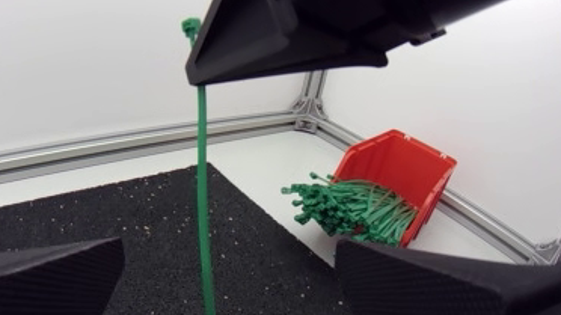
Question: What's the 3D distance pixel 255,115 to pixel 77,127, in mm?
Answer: roughly 400 mm

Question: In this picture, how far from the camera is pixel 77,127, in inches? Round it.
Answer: roughly 20 in

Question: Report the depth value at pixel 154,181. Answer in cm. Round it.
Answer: roughly 50 cm

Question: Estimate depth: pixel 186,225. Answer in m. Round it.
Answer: roughly 0.43 m

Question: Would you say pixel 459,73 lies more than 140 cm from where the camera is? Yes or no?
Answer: no

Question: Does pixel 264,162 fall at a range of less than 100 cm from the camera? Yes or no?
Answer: yes

